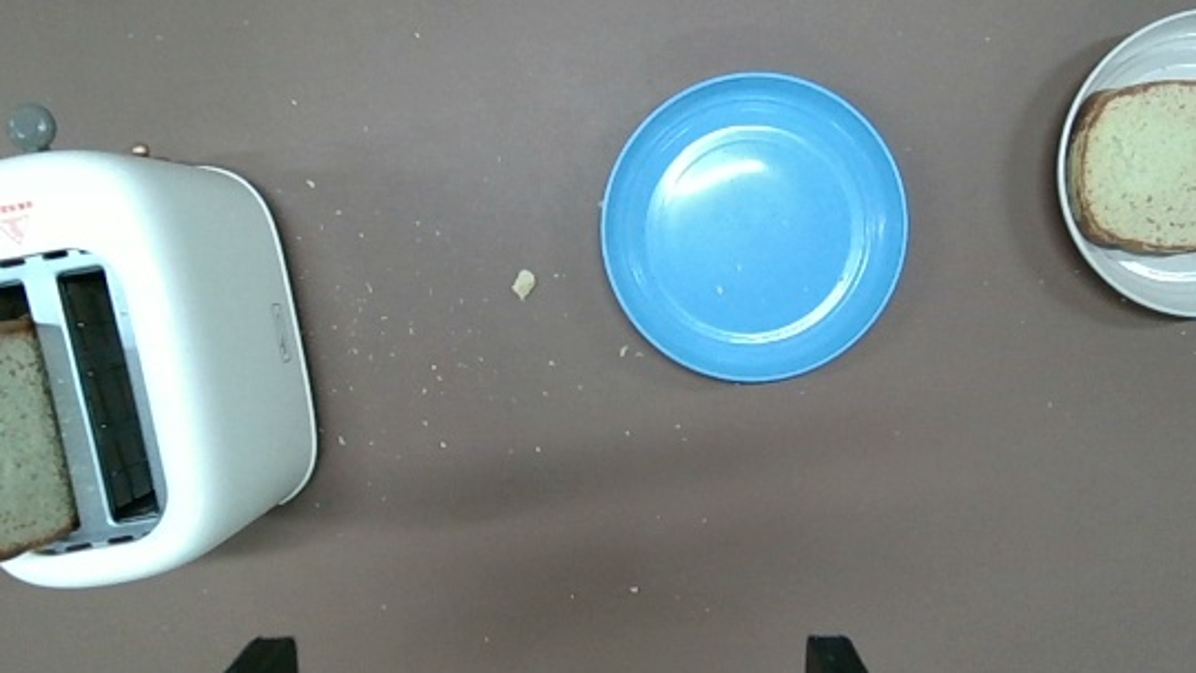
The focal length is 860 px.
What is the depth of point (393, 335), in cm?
58.4
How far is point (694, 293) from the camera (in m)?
0.574
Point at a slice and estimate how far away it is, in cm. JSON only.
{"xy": [1174, 167], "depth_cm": 55.4}
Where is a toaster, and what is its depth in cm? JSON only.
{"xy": [147, 266], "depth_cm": 42.2}
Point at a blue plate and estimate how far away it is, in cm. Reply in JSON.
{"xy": [751, 204], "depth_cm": 56.9}
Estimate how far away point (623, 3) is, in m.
0.566
